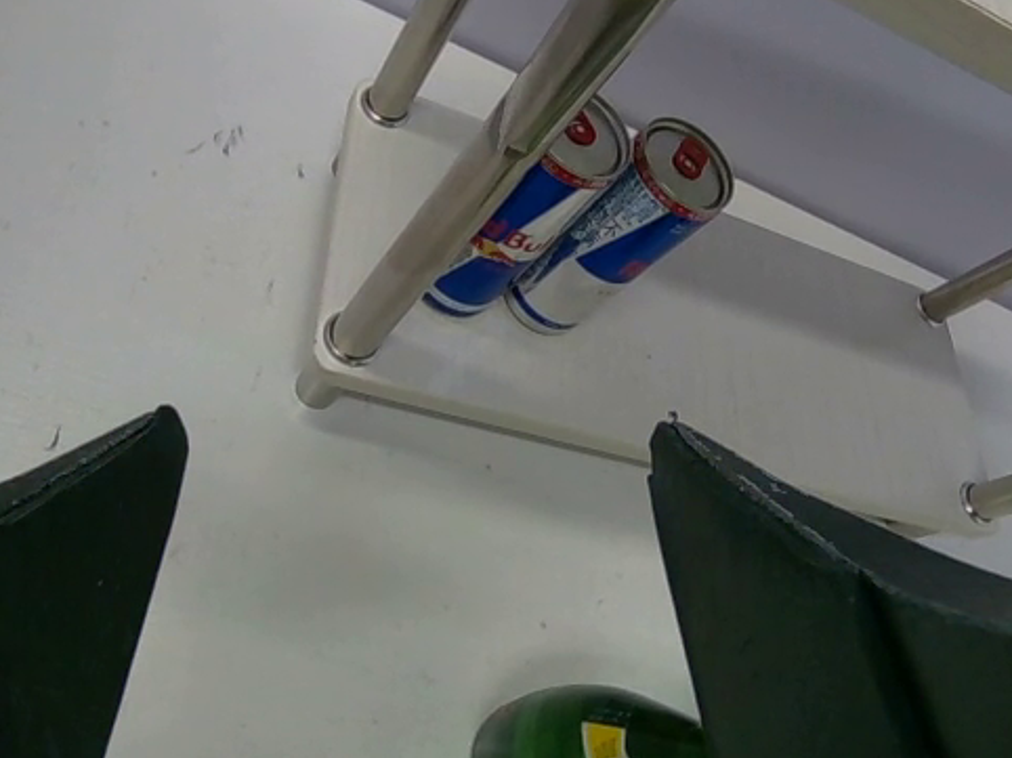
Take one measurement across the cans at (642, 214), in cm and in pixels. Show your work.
Physical span ≈ 13.7 cm
Endpoints: (541, 333), (708, 138)
Span in pixels = sqrt((708 - 541)^2 + (333 - 138)^2) = 257 px
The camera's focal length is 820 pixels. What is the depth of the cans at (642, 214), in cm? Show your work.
Depth = focal length * physical span / span in pixels = 820 * 13.7 / 257 = 43.7 cm
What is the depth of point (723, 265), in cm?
55.9
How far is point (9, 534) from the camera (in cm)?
9.2
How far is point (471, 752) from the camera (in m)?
0.417
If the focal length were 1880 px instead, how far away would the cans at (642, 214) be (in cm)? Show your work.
Depth = focal length * physical span / span in pixels = 1880 * 13.7 / 257 = 100.2 cm
